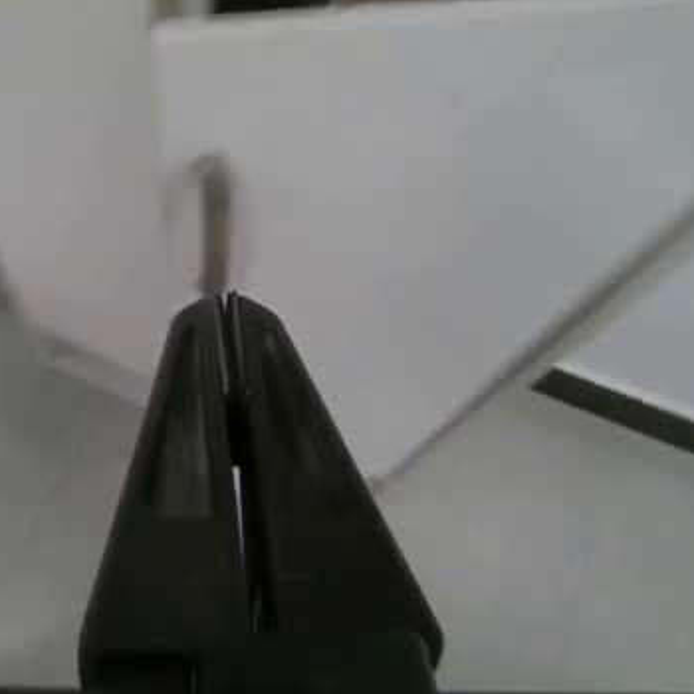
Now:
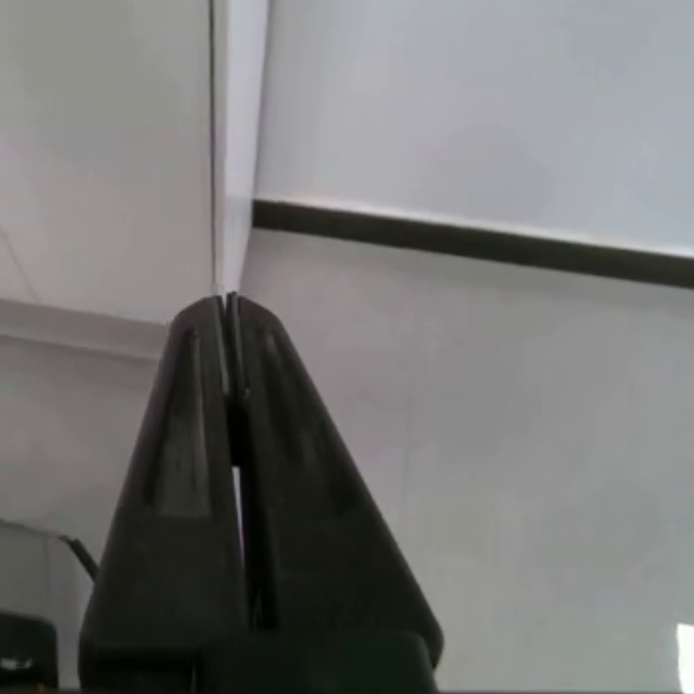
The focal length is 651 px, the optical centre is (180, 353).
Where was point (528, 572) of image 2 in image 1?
out of view
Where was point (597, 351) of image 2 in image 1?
out of view
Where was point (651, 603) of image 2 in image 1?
out of view
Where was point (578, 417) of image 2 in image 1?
out of view
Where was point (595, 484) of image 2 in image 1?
out of view
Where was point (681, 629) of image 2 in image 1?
out of view
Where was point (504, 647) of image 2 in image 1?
out of view
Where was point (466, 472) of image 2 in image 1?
out of view
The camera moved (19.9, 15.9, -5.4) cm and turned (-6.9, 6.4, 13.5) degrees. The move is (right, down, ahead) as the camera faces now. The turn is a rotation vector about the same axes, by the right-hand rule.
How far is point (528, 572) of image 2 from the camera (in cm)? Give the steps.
In image 1: out of view, so can't triangulate
Depth ≈ 90.4 cm
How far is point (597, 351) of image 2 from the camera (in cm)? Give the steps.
In image 1: out of view, so can't triangulate
Depth ≈ 102.4 cm
